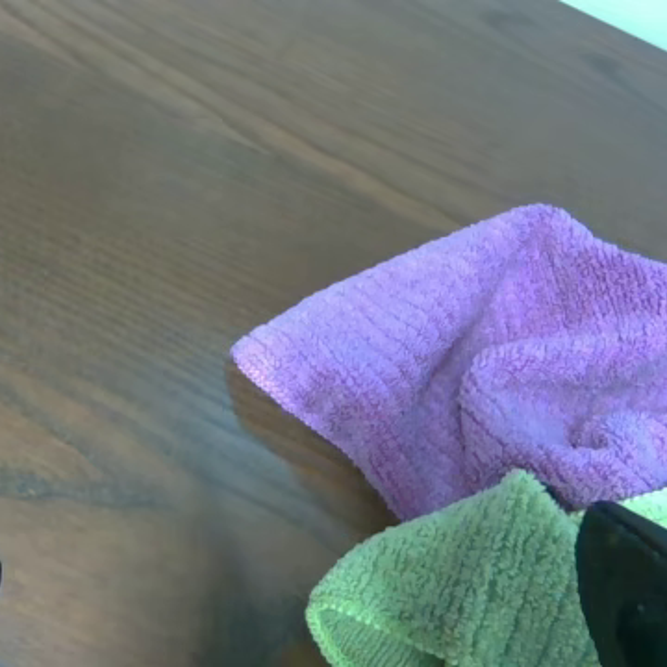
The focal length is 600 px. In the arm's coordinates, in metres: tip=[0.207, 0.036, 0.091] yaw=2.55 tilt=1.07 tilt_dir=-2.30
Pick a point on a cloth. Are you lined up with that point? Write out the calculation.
Cloth: pixel (527, 351)
Where the gripper would land, going straight down: (191, 647)
Error right in the picture ~ 0.108 m
Error up in the picture ~ 0.096 m
Picture right, in the arm's axes = (cos(yaw), sin(yaw)) = (cos(2.55), sin(2.55)) = (-0.830, 0.558)
Picture up, in the arm's axes = (-sin(yaw), cos(yaw)) = (-0.558, -0.830)
Move = error right * picture right + error up * picture up = 0.108 * (-0.830, 0.558) + 0.096 * (-0.558, -0.830) = (-0.143, -0.019) m
New position = tip + move = (0.207, 0.036) + (-0.143, -0.019) = (0.064, 0.017) m
Length of the move = sqrt((-0.143)**2 + (-0.019)**2) = 0.144 m
Lined up (within 0.02 m)? 0.144 >= 0.02, so no
